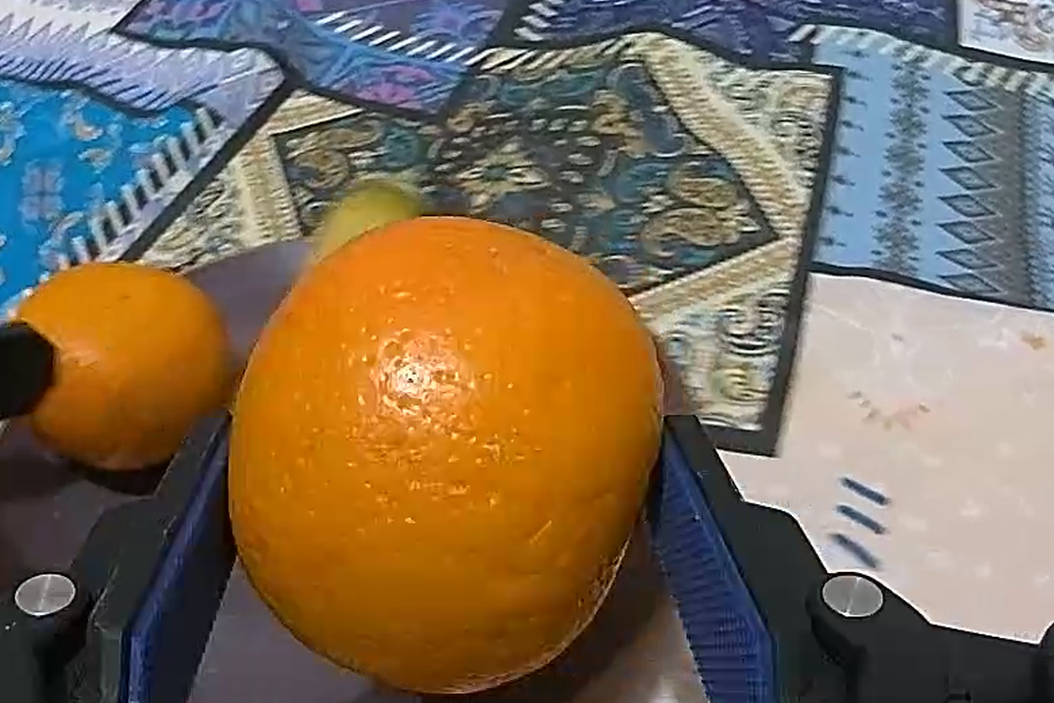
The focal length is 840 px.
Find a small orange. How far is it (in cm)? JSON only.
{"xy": [446, 417], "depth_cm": 9.3}
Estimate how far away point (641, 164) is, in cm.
30.0
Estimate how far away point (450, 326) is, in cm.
9.9
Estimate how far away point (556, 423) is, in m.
0.096
